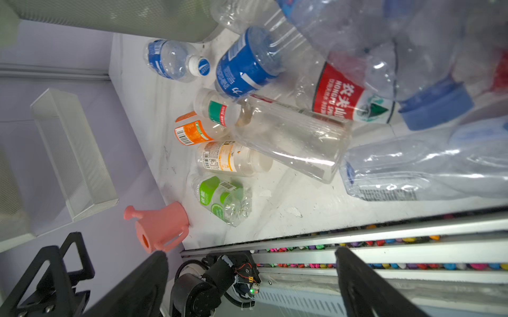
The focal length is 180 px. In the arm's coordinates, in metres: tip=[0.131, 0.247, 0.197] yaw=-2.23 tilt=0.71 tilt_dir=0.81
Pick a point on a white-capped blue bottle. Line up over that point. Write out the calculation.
White-capped blue bottle: at (173, 58)
Where the gripper would land: (331, 164)
Gap right in the image ≈ -0.290 m
Gap up in the image ≈ 0.104 m
Image right, in the arm's axes = (cos(yaw), sin(yaw)) = (cos(-2.23), sin(-2.23)) = (-0.612, -0.790)
Image up, in the arm's axes = (-sin(yaw), cos(yaw)) = (0.790, -0.612)
Move = gap right · image right + gap up · image up = -0.290 · (-0.612, -0.790) + 0.104 · (0.790, -0.612) = (0.260, 0.165) m
Goal = tip + move = (0.131, 0.247) + (0.260, 0.165) = (0.391, 0.412) m
Length of the move = √(0.260² + 0.165²) = 0.308 m
Lined up before moving (within 0.02 m)? 0.308 ≥ 0.02, so no
